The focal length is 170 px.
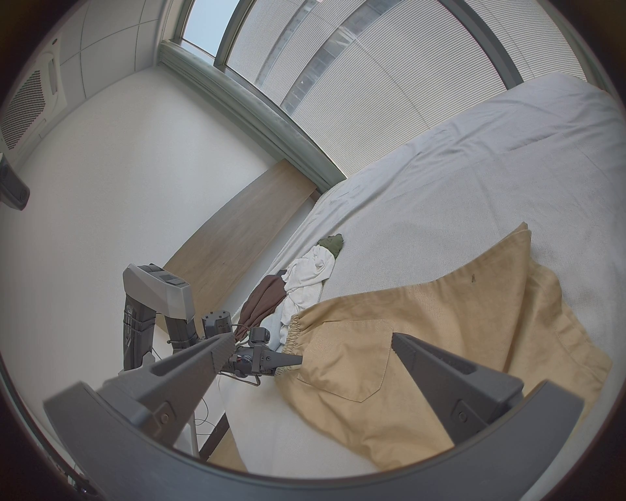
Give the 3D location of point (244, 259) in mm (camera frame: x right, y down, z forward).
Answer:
(-419, 52, 999)

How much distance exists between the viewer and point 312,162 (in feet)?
4.100

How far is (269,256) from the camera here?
3.701 ft

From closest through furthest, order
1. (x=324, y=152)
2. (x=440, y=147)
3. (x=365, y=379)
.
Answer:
(x=365, y=379), (x=440, y=147), (x=324, y=152)

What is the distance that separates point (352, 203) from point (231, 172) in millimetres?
969

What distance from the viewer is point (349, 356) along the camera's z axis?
218 millimetres

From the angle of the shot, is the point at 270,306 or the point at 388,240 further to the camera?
the point at 270,306

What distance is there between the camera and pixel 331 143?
119.9cm

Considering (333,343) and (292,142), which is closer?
(333,343)

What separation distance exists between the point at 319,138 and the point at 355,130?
0.308m

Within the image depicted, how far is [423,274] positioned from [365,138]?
1.181 m

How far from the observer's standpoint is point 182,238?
0.879 meters

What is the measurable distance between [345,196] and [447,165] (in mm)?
570

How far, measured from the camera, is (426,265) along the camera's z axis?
0.252m

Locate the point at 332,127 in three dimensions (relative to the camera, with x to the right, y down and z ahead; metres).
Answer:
(0.152, -0.938, 1.102)

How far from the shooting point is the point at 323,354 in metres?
0.239

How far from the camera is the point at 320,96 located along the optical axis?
0.951 meters

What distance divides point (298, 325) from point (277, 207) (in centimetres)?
102.2

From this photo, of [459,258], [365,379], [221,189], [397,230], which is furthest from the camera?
[221,189]

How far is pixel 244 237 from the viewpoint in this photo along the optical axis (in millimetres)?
1034

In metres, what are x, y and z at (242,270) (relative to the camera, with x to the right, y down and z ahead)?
(-0.424, 0.117, 0.979)

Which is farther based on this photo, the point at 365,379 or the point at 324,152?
the point at 324,152

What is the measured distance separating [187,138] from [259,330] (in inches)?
58.73
